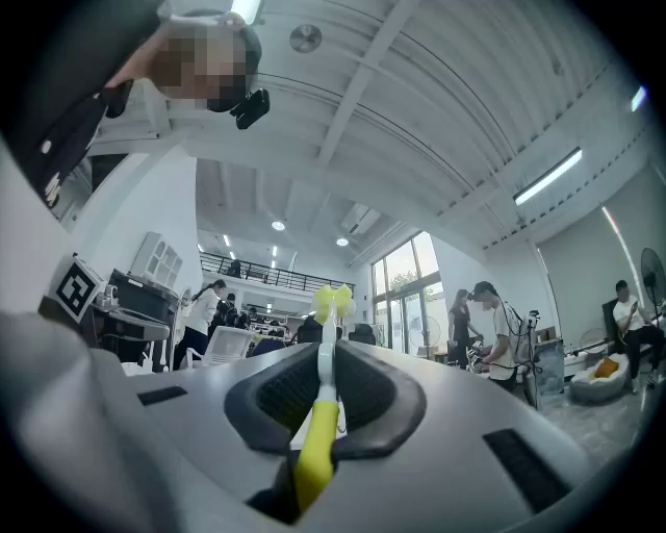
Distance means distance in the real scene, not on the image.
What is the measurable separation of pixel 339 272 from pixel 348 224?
278.1 cm

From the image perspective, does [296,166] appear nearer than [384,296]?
Yes

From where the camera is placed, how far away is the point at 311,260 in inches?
301.38

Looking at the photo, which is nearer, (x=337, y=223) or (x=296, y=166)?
(x=296, y=166)

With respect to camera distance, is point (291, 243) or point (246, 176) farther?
point (291, 243)

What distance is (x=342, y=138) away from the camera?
1.320 m

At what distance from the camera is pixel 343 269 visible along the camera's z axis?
8.233m

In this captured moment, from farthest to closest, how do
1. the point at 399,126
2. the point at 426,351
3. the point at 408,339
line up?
the point at 408,339 > the point at 426,351 > the point at 399,126

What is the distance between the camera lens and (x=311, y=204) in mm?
5842

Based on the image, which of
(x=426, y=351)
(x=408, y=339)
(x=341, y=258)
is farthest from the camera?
(x=341, y=258)

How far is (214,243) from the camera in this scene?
6606 millimetres

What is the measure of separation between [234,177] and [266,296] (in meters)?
4.840

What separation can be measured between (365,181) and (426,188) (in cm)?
83.1

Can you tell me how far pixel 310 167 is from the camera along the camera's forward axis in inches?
56.49

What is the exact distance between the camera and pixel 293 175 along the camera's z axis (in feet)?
4.751

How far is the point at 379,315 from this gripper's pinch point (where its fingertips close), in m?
6.736

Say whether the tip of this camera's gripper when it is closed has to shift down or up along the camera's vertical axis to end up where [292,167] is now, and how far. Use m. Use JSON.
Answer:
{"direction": "up", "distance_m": 1.016}

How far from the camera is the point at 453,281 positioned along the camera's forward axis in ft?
11.429

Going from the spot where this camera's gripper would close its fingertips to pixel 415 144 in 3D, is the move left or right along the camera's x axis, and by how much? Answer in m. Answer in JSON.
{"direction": "right", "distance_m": 0.850}

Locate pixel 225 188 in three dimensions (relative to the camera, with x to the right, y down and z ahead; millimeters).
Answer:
(-4201, -2982, 5190)

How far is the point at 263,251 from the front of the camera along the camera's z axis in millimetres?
7334

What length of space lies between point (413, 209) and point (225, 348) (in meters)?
2.771

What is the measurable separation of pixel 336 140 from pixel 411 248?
516.0 cm

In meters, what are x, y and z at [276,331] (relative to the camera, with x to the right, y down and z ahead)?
(-2.241, 2.732, 5.907)

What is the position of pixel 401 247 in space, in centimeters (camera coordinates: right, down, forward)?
(277.1, -67.8, 594.4)

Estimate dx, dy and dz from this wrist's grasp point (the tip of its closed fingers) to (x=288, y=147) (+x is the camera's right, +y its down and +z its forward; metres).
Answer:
(-0.422, -1.228, 1.233)

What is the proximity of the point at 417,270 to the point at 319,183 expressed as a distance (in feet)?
15.381
